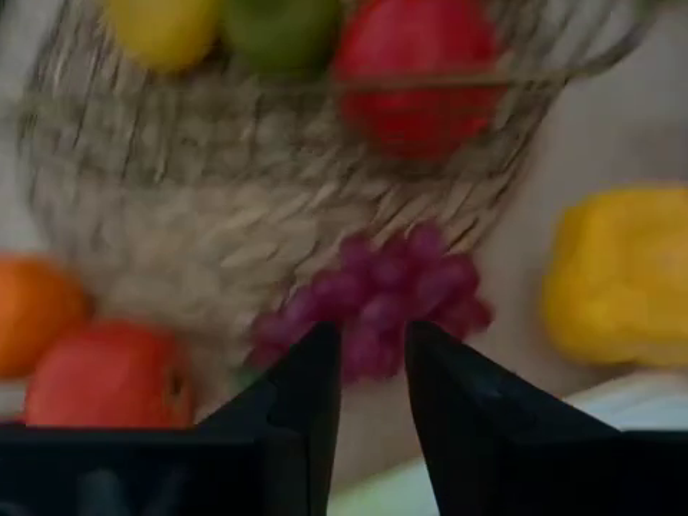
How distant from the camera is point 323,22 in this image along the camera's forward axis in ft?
0.867

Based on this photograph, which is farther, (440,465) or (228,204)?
(228,204)

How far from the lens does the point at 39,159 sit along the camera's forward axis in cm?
31.8

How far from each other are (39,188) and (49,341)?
0.417 ft

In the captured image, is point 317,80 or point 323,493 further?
point 317,80

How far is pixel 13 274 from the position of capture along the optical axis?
0.773ft

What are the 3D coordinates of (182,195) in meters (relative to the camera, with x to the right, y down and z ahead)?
(-0.100, -0.039, 0.286)

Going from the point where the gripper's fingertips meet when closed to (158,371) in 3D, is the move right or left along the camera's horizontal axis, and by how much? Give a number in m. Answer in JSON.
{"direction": "left", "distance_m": 0.094}

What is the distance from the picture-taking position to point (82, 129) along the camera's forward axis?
317mm

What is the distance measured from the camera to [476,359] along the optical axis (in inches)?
3.26

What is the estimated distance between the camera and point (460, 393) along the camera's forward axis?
0.237 ft

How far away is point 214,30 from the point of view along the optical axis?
0.289 metres

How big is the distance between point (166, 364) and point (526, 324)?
0.587ft

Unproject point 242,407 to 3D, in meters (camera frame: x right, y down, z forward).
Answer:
(-0.014, 0.021, 0.064)

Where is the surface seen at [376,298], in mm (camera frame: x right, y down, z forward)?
(14, 17, 198)

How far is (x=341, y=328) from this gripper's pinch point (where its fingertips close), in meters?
0.089

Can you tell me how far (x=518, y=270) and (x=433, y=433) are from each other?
0.180 meters

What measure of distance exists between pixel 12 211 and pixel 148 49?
0.494ft

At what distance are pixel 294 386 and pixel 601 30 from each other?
0.318m

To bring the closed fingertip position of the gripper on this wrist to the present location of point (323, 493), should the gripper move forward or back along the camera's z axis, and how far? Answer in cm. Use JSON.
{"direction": "back", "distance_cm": 3.4}

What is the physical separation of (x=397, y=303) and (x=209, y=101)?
0.198 meters

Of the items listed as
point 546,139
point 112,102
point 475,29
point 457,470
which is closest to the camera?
point 457,470

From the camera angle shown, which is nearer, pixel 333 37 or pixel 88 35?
pixel 333 37

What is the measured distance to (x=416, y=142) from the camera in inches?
8.66

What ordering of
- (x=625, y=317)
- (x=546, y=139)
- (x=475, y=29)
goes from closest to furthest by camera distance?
(x=625, y=317), (x=475, y=29), (x=546, y=139)

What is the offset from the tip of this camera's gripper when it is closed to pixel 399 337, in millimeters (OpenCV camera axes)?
(15, 14, 90)

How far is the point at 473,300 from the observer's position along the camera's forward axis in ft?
0.702
